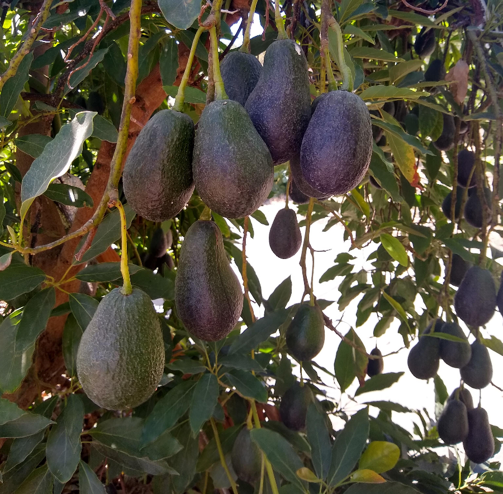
Input: Determine whether the large pear-shaped avocado @ (281, 100) is narrower than 20 millimetres.
A) Yes
B) No
Output: B
Input: Width across the small unripe avocado @ (121, 351), please.
A) 71 millimetres
B) 195 millimetres
C) 117 millimetres
D) 43 millimetres
Output: A
Input: Depth reading at the avocado stem @ (124, 251)?
A) 531 millimetres
B) 130 millimetres
C) 65 millimetres
D) 263 millimetres
Output: A
Input: How long is the avocado stem @ (124, 251) please?
A) 121 millimetres
B) 76 millimetres
C) 193 millimetres
Output: B
Input: Roughly how long would you say the small unripe avocado @ (121, 351) is?
A) 102 millimetres
B) 215 millimetres
C) 148 millimetres
Output: A
Input: Straight-line distance, the green leaf @ (56, 158) to the small unripe avocado @ (121, 351)?
A) 162 millimetres
B) 84 millimetres
C) 598 millimetres
D) 311 millimetres
Output: A
